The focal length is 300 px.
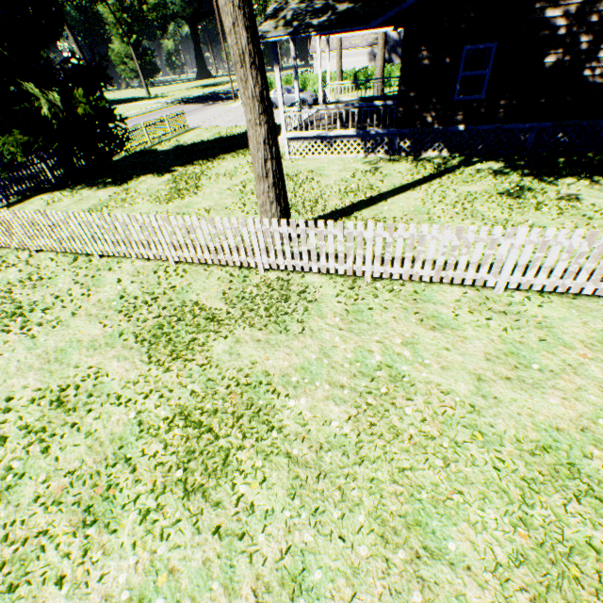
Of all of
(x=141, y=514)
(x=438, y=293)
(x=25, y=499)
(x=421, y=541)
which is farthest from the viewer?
(x=438, y=293)

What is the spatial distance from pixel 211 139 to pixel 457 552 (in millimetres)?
22428

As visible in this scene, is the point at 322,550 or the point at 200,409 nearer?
the point at 322,550

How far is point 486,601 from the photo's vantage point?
108 inches

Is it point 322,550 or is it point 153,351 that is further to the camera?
point 153,351

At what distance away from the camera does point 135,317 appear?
6.41 metres

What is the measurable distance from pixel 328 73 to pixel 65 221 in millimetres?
19713

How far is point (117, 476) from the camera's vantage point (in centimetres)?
392

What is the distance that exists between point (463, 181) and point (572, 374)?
7.89 metres

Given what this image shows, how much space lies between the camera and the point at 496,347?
16.1 feet

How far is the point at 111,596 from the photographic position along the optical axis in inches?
119

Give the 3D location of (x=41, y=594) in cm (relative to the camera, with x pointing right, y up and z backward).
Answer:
(-266, -300, -309)

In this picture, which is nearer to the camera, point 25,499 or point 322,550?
point 322,550

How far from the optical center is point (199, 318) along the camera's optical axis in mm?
6164

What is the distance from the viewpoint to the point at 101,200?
1254cm

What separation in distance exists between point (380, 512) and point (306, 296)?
13.1 feet

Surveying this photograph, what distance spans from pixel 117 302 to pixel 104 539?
479 centimetres

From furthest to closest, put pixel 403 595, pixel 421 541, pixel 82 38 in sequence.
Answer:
pixel 82 38 > pixel 421 541 > pixel 403 595

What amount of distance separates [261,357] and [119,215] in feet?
17.2

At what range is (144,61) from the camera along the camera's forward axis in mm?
74750

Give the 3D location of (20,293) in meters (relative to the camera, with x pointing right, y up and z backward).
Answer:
(-6.99, 0.20, -7.49)

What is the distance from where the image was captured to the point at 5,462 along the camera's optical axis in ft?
13.8

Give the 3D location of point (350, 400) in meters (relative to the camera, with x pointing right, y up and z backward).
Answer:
(0.71, -1.46, -4.43)
